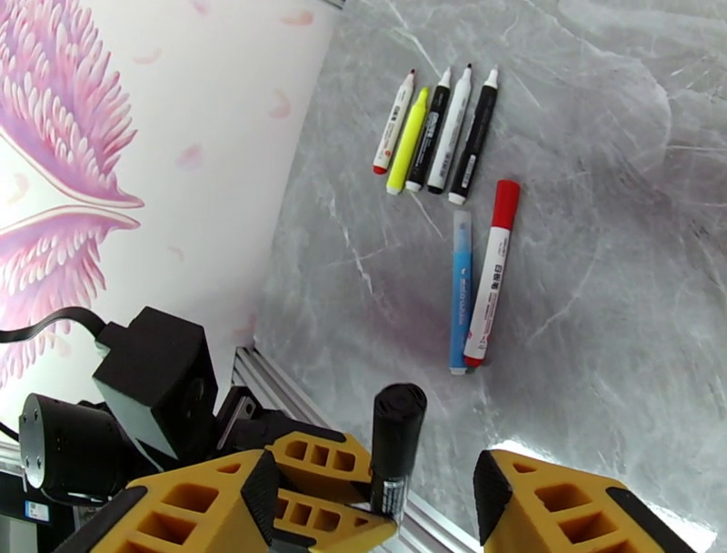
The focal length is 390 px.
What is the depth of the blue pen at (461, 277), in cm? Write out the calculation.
Actual size ≈ 13.3 cm
Endpoints: (459, 374), (464, 211)
Size in the image = √((464 - 459)² + (374 - 211)²) = 163 px
Distance = focal length · actual size / size in the image = 390 · 13.3 / 163 = 31.8 cm
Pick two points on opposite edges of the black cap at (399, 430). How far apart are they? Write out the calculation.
Actual size ≈ 1.4 cm
Endpoints: (372, 429), (419, 432)
Size in the image = √((419 - 372)² + (432 - 429)²) = 47 px
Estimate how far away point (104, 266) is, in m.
0.521
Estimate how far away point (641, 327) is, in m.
0.194
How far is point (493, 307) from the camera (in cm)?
28.2
